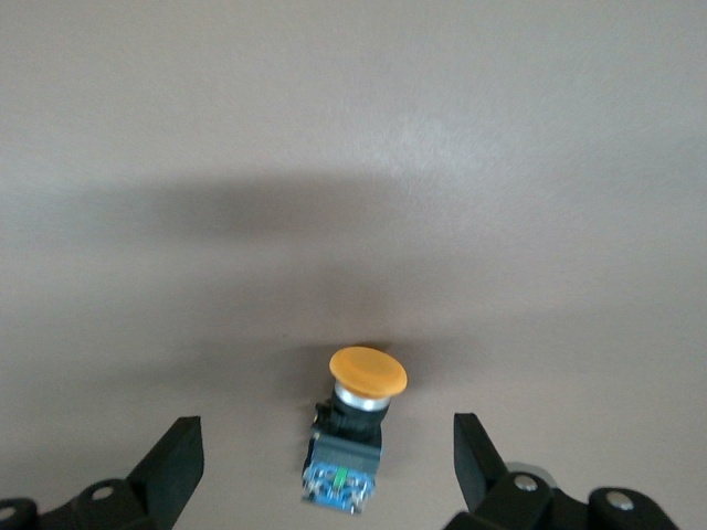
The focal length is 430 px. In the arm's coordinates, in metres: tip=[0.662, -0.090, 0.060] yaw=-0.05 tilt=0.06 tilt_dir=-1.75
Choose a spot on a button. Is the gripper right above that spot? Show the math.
Button: at (356, 425)
Where the gripper would land: (333, 375)
Error right in the image ≈ 0.010 m
Error up in the image ≈ -0.024 m
Image right, in the arm's axes = (cos(yaw), sin(yaw)) = (cos(-0.05), sin(-0.05)) = (0.999, -0.050)
Image up, in the arm's axes = (-sin(yaw), cos(yaw)) = (0.050, 0.999)
Move = error right * image right + error up * image up = 0.010 * (0.999, -0.050) + (-0.024) * (0.050, 0.999) = (0.009, -0.024) m
New position = tip + move = (0.662, -0.090) + (0.009, -0.024) = (0.671, -0.114) m
Length of the move = sqrt(0.009^2 + (-0.024)^2) = 0.026 m
Lined up (within 0.02 m)? 0.026 >= 0.02, so no
